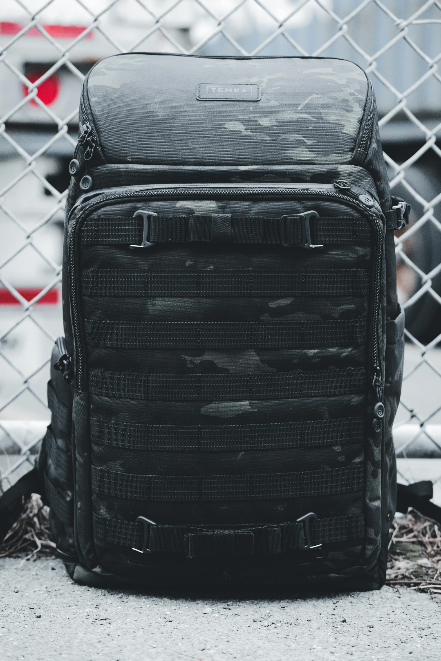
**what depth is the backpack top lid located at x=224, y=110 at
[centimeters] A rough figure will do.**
87 cm

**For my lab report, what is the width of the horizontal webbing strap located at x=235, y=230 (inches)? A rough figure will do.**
1 in

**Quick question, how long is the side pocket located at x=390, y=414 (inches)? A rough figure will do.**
11 in

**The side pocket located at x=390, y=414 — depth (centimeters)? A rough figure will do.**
90 cm

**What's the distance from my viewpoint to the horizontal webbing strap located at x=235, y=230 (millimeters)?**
829 mm

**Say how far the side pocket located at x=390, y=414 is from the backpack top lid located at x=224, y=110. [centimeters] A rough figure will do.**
34 cm

